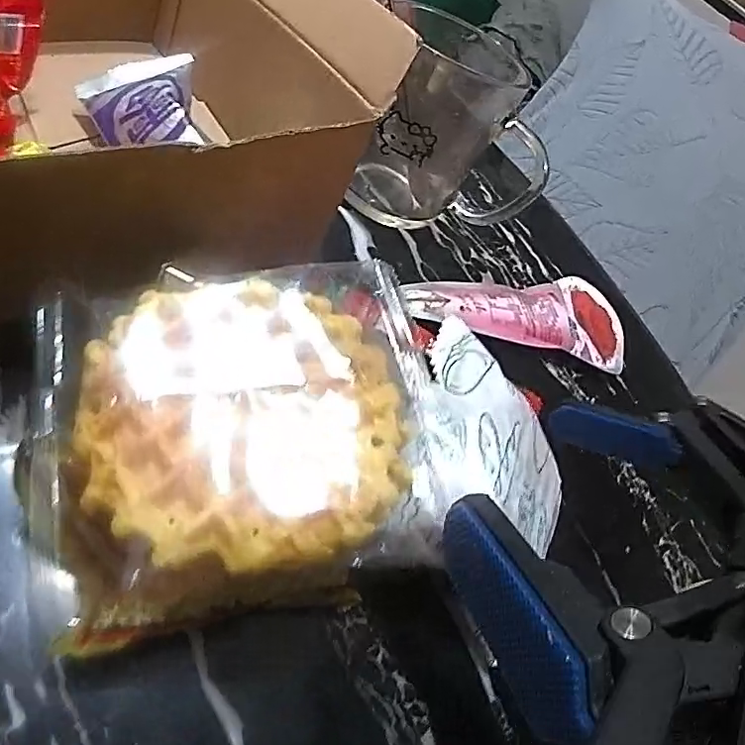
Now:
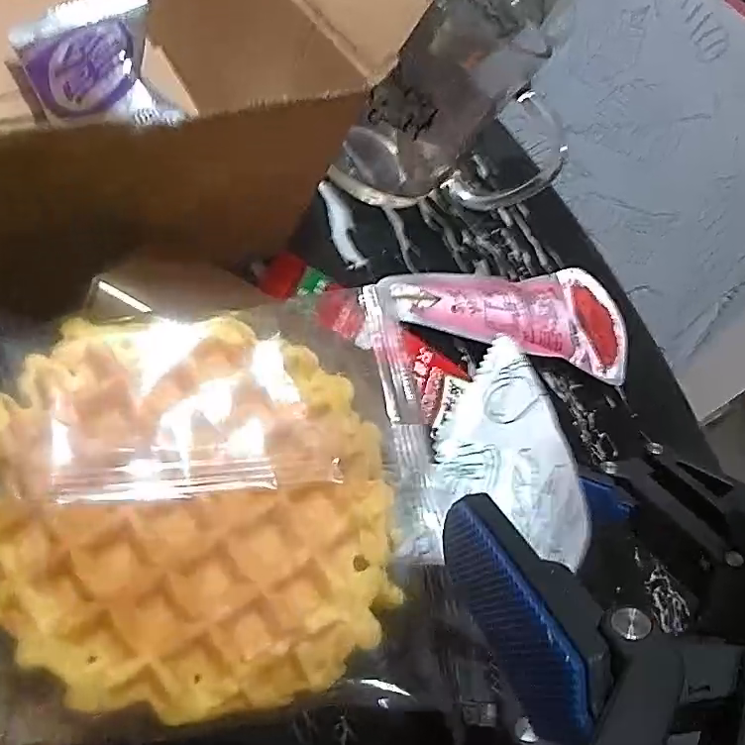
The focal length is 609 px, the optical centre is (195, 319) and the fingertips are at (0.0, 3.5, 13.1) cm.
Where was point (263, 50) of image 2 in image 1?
[286, 91]
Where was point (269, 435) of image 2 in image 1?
[298, 354]
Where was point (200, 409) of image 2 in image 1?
[242, 336]
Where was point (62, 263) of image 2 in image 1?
[132, 262]
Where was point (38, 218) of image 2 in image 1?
[111, 225]
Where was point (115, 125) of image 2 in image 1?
[179, 147]
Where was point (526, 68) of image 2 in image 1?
[510, 98]
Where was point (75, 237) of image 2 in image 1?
[142, 241]
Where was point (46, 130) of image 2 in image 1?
[117, 150]
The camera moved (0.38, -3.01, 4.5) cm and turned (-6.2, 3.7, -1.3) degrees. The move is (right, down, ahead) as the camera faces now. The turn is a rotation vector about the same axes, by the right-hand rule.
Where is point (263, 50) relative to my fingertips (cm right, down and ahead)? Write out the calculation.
In image 1: (286, 91)
Lens distortion: too large to triangulate
Depth ~ 22.7 cm
Right of the camera ~ 2.7 cm
Down from the camera ~ -10.8 cm
Offset = (right, down, depth) - fingertips = (2.7, -10.8, 22.7) - (0.0, 3.5, 13.1) = (2.7, -14.3, 9.6) cm
Between the fingers? no
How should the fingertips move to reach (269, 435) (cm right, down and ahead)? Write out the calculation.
In image 1: (298, 354)
Lens distortion: small
Corrected for the turn = (298, 354) rotated by (6.2, -3.7, 1.3) degrees = (258, 290)
Parallax in y = 290 - 435 = -145 px
Pixels from centre = 290 - 319 = -29 px
Depth = (focal length * move down - pixels from centre * move ahead) / parallax = (609 * (-3.01) - (-29) * 4.5) / (-145) = (-1833.09 - (-130.5)) / (-145) = -1702.59 / (-145) = 11.7 cm
Right of the camera = (x - centre x) * depth / focal length = (269 - 195) * 11.7 / 609 = 1.4 cm
Down from the camera = (y - centre y) * depth / focal length = (435 - 319) * 11.7 / 609 = 2.2 cm
Offset = (right, down, depth) - fingertips = (1.4, 2.2, 11.7) - (0.0, 3.5, 13.1) = (1.4, -1.3, -1.4) cm
Between the fingers? maybe
